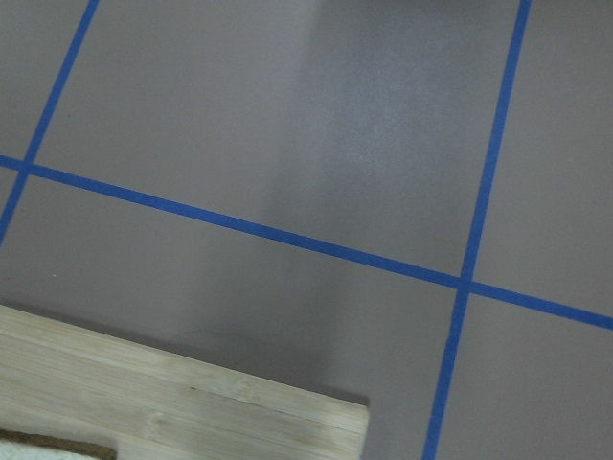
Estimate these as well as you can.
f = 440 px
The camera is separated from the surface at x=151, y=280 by 385 millimetres.
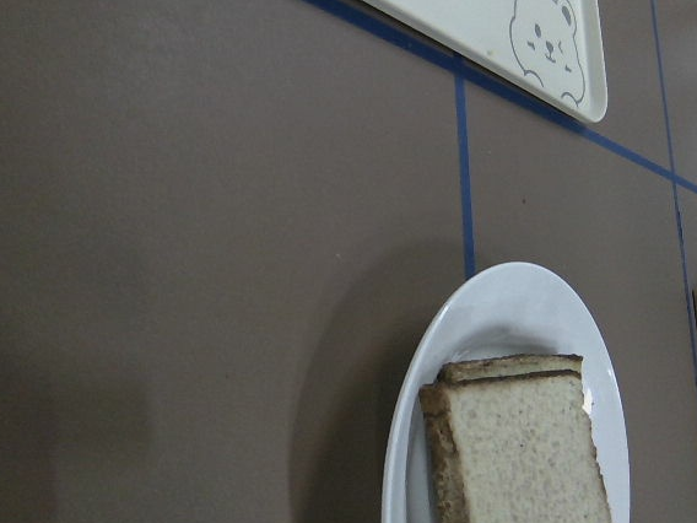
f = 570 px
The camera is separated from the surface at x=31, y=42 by 178 millimetres.
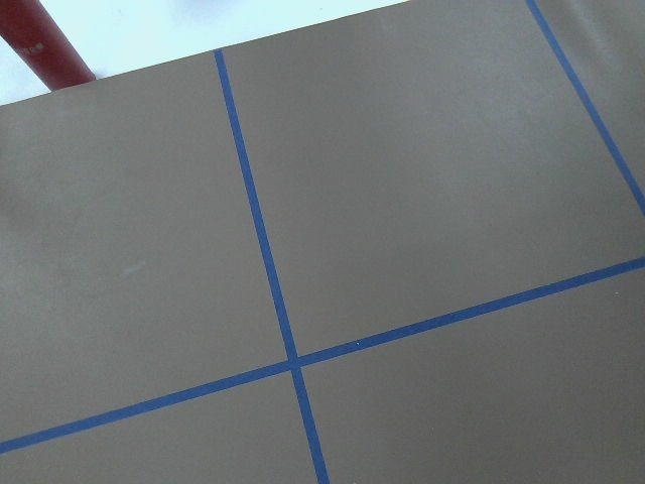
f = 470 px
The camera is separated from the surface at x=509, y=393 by 442 millimetres.
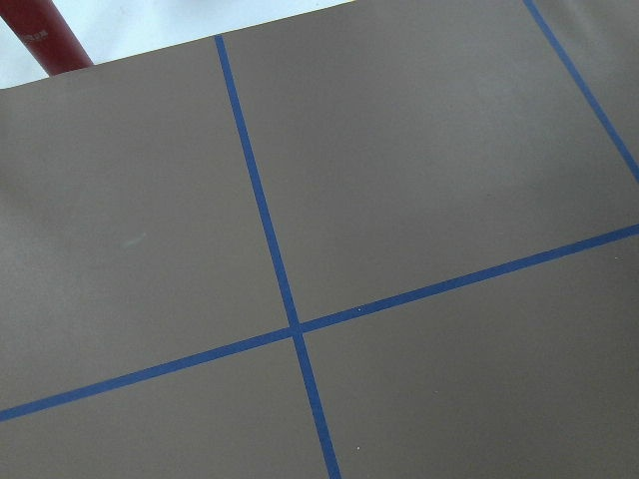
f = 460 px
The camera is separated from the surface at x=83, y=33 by 712 millimetres.
